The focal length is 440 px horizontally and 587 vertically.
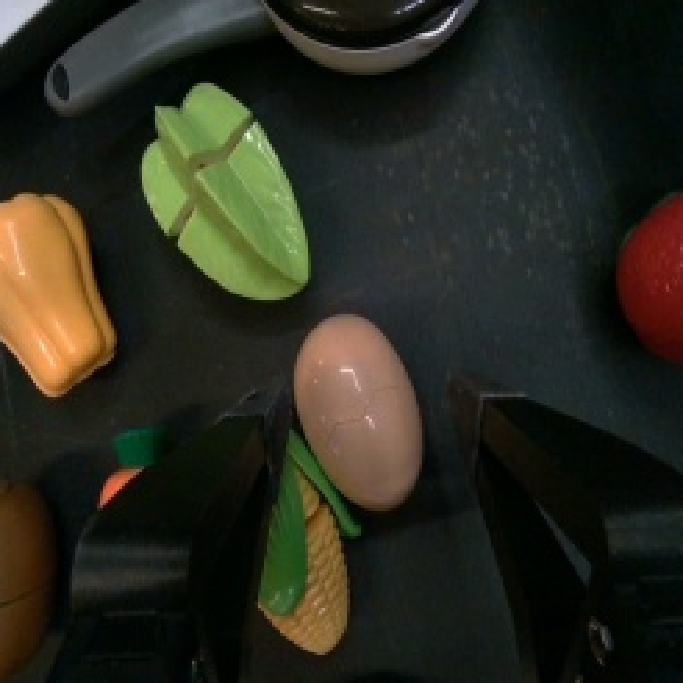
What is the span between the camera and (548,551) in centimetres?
10.7

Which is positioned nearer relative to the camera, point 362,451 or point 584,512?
point 584,512

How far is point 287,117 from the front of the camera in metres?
0.203

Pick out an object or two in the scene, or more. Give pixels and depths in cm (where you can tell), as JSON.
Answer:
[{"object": "toy corn cob", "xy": [306, 565], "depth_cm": 14.7}, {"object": "red fruit", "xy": [667, 265], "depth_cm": 14.2}, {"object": "green ribbed fruit", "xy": [229, 195]}, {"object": "egg", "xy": [359, 409], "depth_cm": 15.3}, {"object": "orange pepper", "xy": [48, 287], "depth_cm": 17.9}]

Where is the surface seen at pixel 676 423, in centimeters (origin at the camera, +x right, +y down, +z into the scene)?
(13.4, 2.5, 17.1)

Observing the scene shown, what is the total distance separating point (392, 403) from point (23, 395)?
0.577ft

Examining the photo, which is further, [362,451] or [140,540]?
[362,451]

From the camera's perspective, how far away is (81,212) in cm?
21.2

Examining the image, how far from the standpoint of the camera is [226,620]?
0.101 meters

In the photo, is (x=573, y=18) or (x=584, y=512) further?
(x=573, y=18)

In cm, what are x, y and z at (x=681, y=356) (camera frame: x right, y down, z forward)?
(11.9, 0.4, 14.9)

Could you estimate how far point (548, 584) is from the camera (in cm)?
10.2

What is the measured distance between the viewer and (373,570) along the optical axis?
0.588 ft

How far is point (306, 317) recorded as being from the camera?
193 mm

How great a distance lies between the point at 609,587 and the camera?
0.231ft

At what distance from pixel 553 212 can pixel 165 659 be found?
0.184m

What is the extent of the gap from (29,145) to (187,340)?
4.54 inches

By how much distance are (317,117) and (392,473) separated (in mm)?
126
